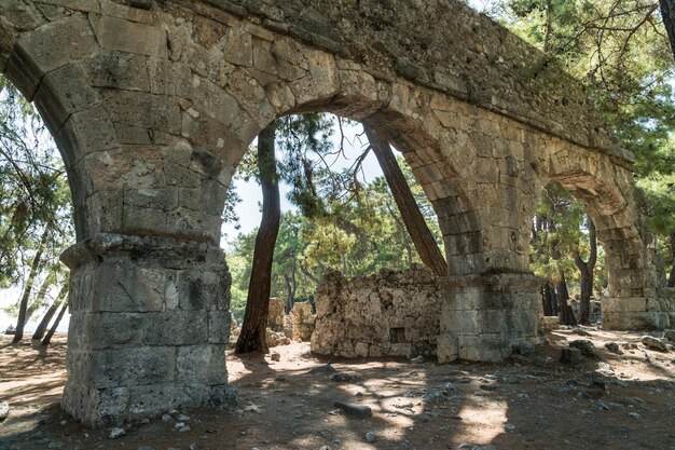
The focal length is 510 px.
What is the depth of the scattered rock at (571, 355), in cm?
622.3
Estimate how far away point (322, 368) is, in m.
6.623
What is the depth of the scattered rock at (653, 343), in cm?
760.9
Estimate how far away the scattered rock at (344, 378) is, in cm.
579.7
